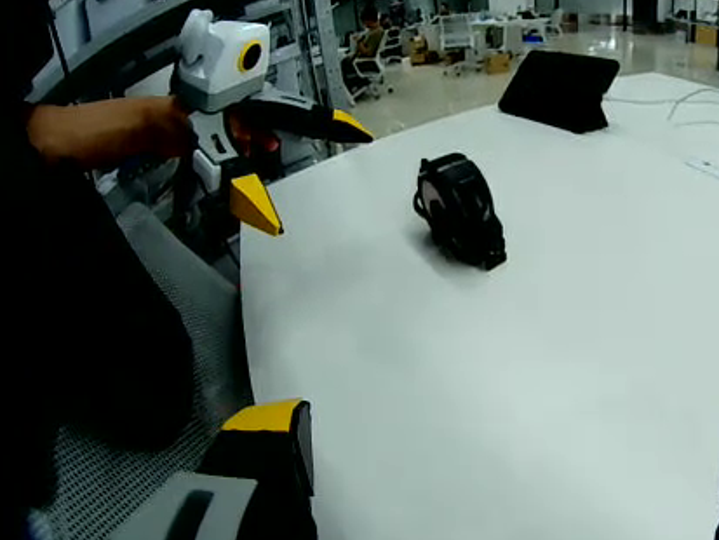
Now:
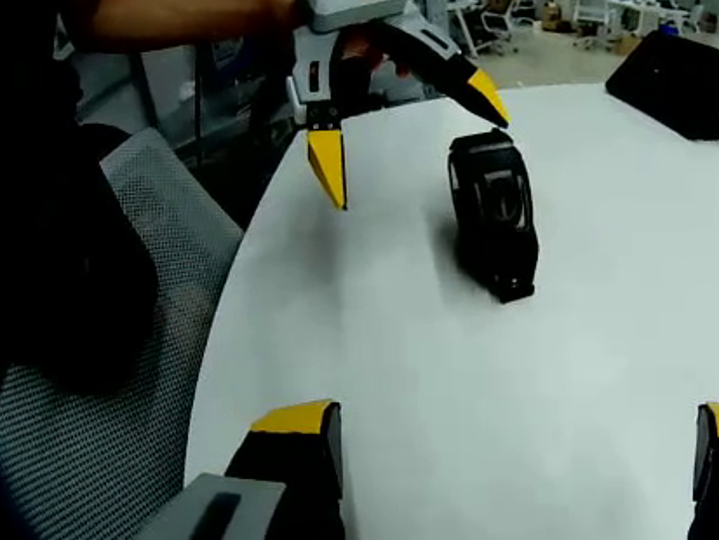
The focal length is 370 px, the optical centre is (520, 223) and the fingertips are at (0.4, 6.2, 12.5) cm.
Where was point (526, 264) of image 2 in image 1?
[499, 239]
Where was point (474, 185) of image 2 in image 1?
[452, 191]
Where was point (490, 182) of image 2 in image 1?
[463, 185]
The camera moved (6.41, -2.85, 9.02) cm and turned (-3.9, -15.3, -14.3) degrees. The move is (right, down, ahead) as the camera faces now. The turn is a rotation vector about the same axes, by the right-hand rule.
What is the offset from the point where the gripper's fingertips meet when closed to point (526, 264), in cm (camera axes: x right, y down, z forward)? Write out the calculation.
Same point in image 1: (499, 239)
Lens distortion: small
Corrected for the turn = (499, 239) rotated by (3.9, 15.3, 14.3) degrees = (598, 221)
Parallax in x = 598 - 526 = 72 px
Pixels from centre = 598 - 520 = 78 px
Depth = (focal length * move right - pixels from centre * move ahead) / parallax = (370 * 6.41 - 78 * 9.02) / 72 = (2371.7 - 703.56) / 72 = 1668.14 / 72 = 23.2 cm
Right of the camera = (x - centre x) * depth / focal length = (526 - 520) * 23.2 / 370 = 0.4 cm
Down from the camera = (y - centre y) * depth / focal length = (264 - 223) * 23.2 / 370 = 2.6 cm
From the fingertips = (right, down, depth) - fingertips = (0.4, 2.6, 23.2) - (0.4, 6.2, 12.5) = (0.0, -3.6, 10.7) cm
If I closed now, would that point be between the fingertips? no
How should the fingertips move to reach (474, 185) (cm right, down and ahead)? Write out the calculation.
Same point in image 1: (452, 191)
Lens distortion: small
Corrected for the turn = (452, 191) rotated by (3.9, 15.3, 14.3) degrees = (564, 162)
Parallax in x = 564 - 474 = 90 px
Pixels from centre = 564 - 520 = 44 px
Depth = (focal length * move right - pixels from centre * move ahead) / parallax = (370 * 6.41 - 44 * 9.02) / 90 = (2371.7 - 396.88) / 90 = 1974.82 / 90 = 21.9 cm
Right of the camera = (x - centre x) * depth / focal length = (474 - 520) * 21.9 / 370 = -2.7 cm
Down from the camera = (y - centre y) * depth / focal length = (185 - 223) * 21.9 / 370 = -2.2 cm
From the fingertips = (right, down, depth) - fingertips = (-2.7, -2.2, 21.9) - (0.4, 6.2, 12.5) = (-3.1, -8.4, 9.4) cm
If I closed now, would that point be between the fingertips? no
